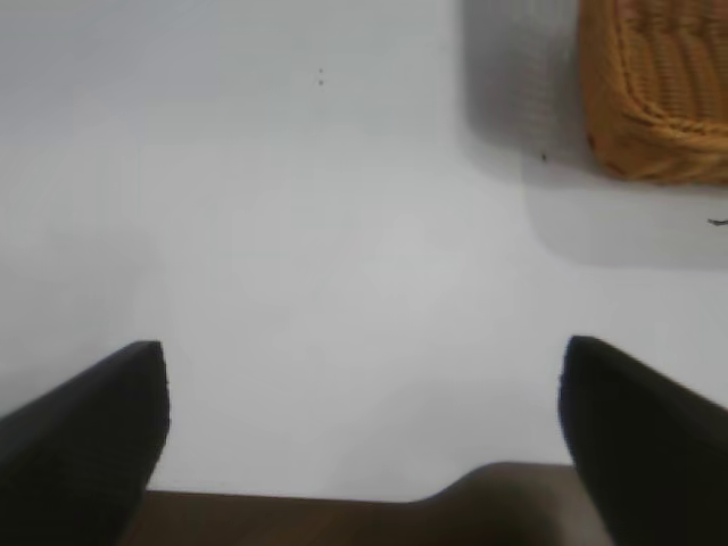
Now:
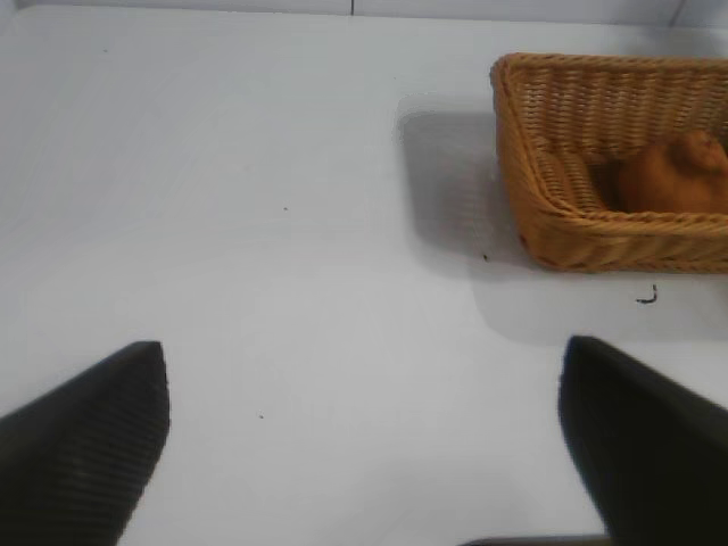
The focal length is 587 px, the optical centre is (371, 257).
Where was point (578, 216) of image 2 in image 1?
[669, 126]
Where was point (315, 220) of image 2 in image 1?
[354, 96]
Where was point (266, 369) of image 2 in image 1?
[292, 267]
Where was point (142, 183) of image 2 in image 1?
[160, 36]
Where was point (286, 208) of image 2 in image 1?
[321, 79]
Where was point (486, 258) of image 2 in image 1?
[544, 159]
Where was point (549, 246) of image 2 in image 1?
[624, 154]
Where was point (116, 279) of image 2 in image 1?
[131, 151]
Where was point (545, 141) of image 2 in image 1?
[635, 15]
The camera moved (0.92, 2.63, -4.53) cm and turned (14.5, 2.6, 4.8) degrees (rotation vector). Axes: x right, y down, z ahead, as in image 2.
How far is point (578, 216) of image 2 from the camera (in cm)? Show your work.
Match in image 1: (669, 126)
Lens distortion: small
Corrected for the turn = (669, 126) rotated by (-14.5, -2.6, -4.8) degrees = (623, 256)
Disparity in x = 623 - 578 = 45 px
Pixels from centre = 623 - 371 = 252 px
Depth = (focal length · move right - pixels from centre · move ahead) / disparity = (587 · 0.92 - 252 · (-4.53)) / 45 = (540.04 - (-1141.56)) / 45 = 1681.6 / 45 = 37.4 cm
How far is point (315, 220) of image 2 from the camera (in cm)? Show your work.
Match in image 1: (354, 96)
Lens distortion: small
Corrected for the turn = (354, 96) rotated by (-14.5, -2.6, -4.8) degrees = (321, 251)
Disparity in y = 251 - 220 = 31 px
Pixels from centre = 251 - 257 = -6 px
Depth = (focal length · move down - pixels from centre · move ahead) / disparity = (587 · 2.63 - (-6) · (-4.53)) / 31 = (1543.81 - 27.18) / 31 = 1516.63 / 31 = 48.9 cm
